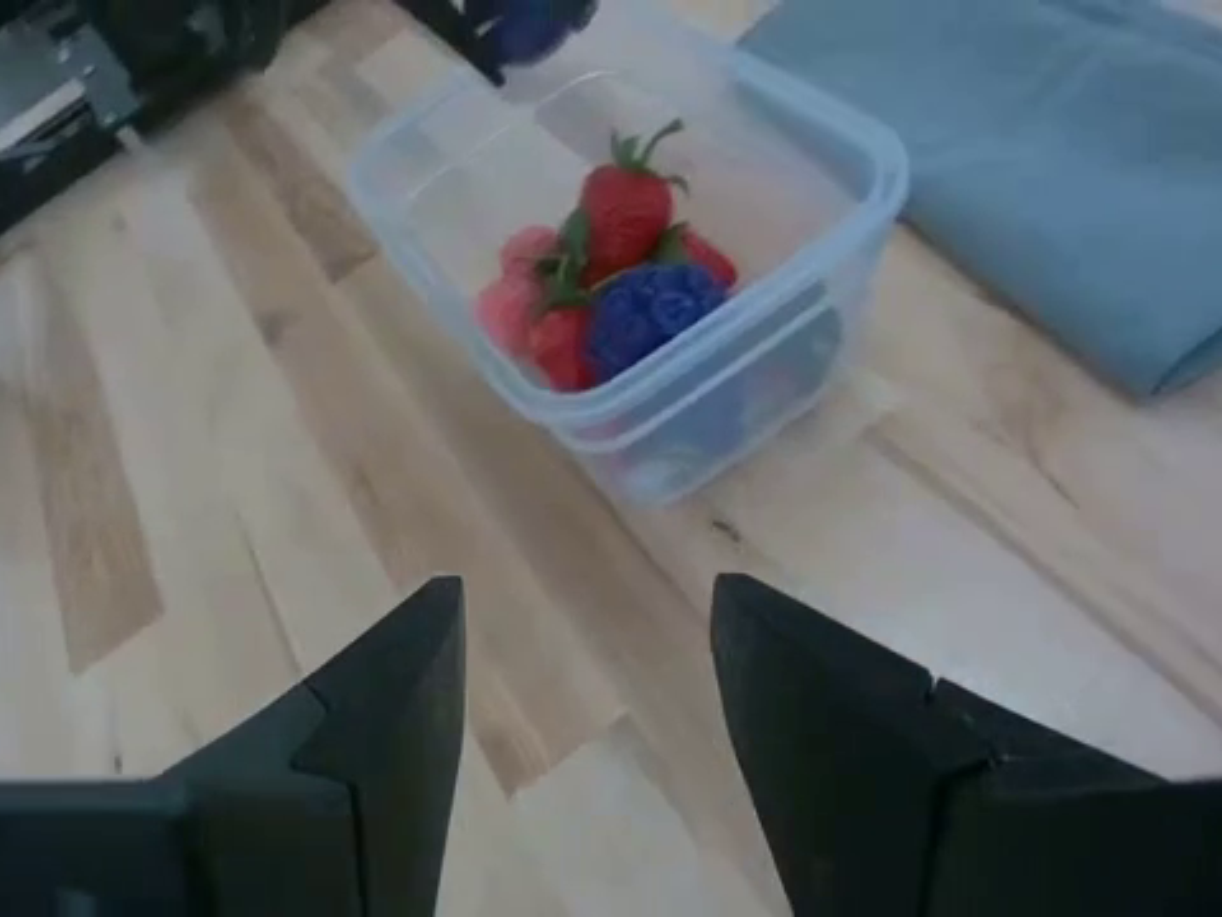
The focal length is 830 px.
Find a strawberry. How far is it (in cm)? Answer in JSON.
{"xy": [625, 202], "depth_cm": 28.8}
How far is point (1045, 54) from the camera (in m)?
0.303
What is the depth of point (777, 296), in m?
0.200
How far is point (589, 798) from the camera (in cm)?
23.5
